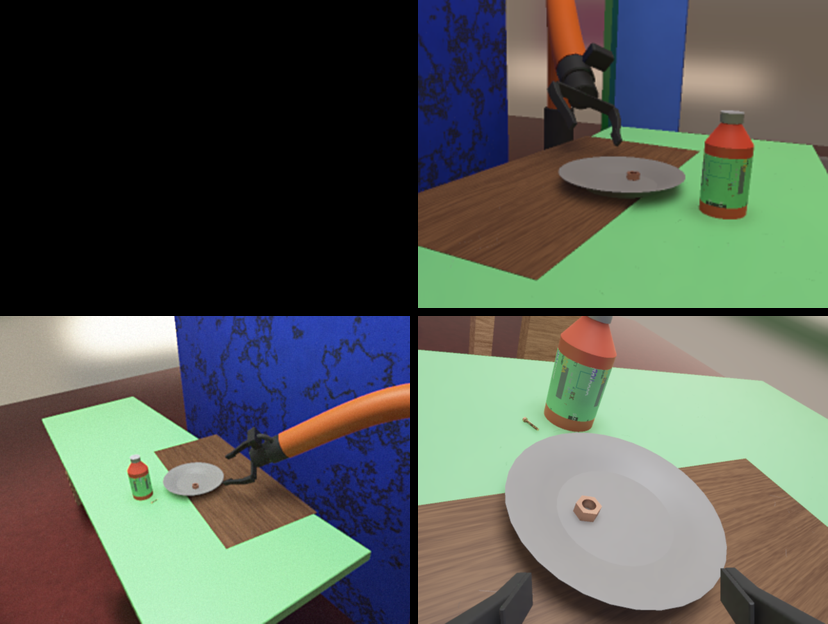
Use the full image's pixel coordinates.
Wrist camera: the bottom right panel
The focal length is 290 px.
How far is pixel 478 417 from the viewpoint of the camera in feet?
0.98

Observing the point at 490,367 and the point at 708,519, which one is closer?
the point at 708,519

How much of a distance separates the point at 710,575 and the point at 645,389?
1.345 ft

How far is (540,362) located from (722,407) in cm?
39.8

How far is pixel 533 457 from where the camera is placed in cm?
25.0

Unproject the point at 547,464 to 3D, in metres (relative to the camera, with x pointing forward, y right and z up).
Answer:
(0.258, -0.068, 0.005)

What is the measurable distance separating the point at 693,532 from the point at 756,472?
9.06 inches

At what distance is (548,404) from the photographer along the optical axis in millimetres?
336

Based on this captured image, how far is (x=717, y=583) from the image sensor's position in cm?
24.0

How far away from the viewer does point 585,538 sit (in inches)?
8.72

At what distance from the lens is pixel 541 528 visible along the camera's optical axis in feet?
0.67

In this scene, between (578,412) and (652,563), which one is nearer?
(652,563)

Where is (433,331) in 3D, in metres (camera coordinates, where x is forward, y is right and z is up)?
(2.149, -1.424, 1.040)

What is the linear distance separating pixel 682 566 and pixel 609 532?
0.06 m

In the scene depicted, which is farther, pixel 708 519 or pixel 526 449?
pixel 708 519

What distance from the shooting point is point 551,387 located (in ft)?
1.07

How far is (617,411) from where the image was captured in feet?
1.42
